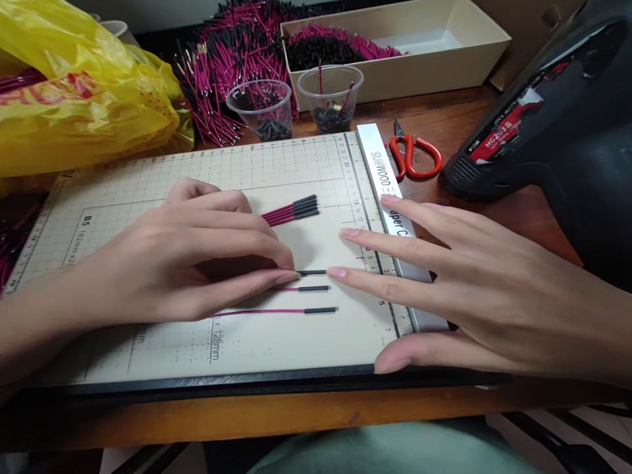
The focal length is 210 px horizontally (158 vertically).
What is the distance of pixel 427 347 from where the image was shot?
3.58 inches

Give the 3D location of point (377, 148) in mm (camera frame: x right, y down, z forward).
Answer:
(51, -98, 170)

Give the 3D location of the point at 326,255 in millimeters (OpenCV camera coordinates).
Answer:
(8, 17, 148)

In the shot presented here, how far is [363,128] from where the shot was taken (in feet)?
0.591

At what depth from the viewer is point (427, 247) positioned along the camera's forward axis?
0.107m

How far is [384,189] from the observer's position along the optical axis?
0.153 metres

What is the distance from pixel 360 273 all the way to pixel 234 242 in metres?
0.076

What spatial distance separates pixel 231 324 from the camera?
0.138 metres

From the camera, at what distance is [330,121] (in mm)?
230

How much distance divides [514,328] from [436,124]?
0.927 feet

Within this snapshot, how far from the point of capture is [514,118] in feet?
0.372

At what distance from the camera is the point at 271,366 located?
0.125 m

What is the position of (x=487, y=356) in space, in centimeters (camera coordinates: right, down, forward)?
(7.9, 7.3, 9.0)

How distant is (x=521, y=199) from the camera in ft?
0.607

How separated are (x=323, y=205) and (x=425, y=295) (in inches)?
4.28

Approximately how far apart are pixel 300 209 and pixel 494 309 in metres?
0.136

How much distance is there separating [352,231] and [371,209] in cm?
3.3

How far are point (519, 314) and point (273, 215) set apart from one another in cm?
15.7
